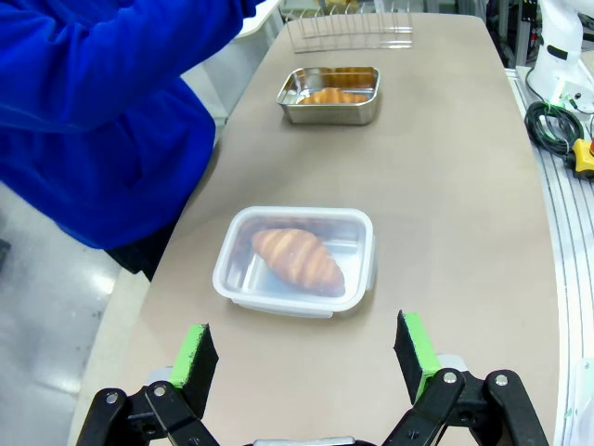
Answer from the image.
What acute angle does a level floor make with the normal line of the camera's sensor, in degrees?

54 degrees

